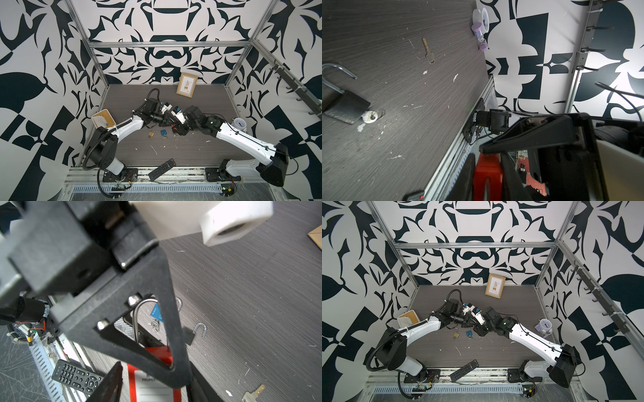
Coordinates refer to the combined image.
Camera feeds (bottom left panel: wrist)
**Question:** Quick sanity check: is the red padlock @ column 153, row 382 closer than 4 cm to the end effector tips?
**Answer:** Yes

